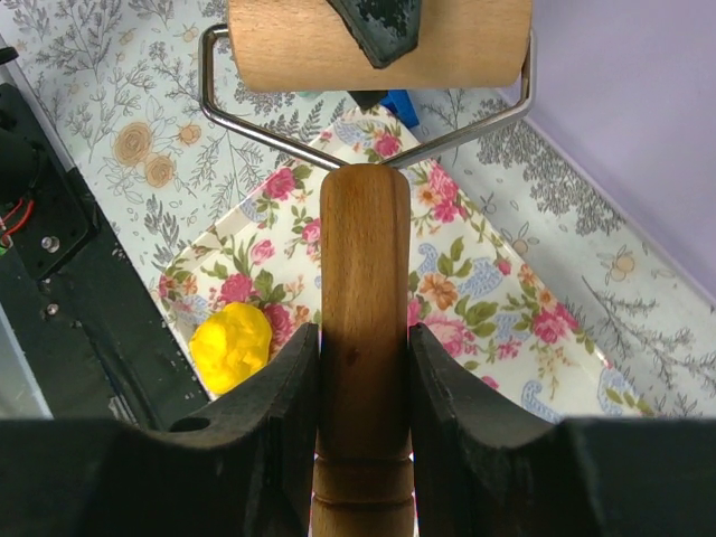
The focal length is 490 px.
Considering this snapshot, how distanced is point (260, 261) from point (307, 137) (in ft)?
0.326

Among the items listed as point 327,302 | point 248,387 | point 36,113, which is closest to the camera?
point 248,387

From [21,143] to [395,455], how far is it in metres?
0.435

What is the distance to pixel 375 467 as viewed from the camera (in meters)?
0.126

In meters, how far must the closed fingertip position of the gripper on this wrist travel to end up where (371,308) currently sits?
0.018

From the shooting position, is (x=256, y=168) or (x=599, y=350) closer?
(x=599, y=350)

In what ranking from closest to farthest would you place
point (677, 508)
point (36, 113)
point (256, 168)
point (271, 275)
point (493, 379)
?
point (677, 508) < point (493, 379) < point (271, 275) < point (256, 168) < point (36, 113)

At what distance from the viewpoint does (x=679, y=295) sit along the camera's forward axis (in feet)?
0.890

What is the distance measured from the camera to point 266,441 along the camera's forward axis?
0.203 feet

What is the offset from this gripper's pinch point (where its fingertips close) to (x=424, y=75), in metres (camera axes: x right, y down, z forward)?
(0.019, -0.082, 0.006)

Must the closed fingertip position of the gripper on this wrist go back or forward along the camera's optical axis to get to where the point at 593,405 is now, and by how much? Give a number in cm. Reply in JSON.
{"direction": "forward", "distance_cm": 12.2}

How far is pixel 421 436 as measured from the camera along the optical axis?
8.8 centimetres

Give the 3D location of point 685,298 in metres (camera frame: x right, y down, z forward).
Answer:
(0.187, 0.017, 0.270)

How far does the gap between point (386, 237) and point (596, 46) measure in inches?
10.37

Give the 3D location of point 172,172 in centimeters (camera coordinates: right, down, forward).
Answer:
(-15.0, -7.7, 39.4)

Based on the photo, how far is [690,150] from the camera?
0.925ft

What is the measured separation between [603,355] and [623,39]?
0.663 feet

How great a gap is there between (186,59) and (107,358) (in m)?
0.254

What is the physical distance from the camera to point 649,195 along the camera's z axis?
0.935ft

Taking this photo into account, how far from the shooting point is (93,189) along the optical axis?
0.417m

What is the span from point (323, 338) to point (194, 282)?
0.255m

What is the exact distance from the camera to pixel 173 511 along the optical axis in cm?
4.1

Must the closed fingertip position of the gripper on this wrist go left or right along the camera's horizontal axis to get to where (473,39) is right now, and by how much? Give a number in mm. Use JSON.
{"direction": "right", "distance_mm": 33}

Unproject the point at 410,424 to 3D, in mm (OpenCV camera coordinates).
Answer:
(14, 43, 133)

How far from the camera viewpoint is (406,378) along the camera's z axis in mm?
134

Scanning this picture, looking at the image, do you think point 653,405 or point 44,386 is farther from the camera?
point 44,386

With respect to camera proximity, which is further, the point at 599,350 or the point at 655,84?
the point at 655,84
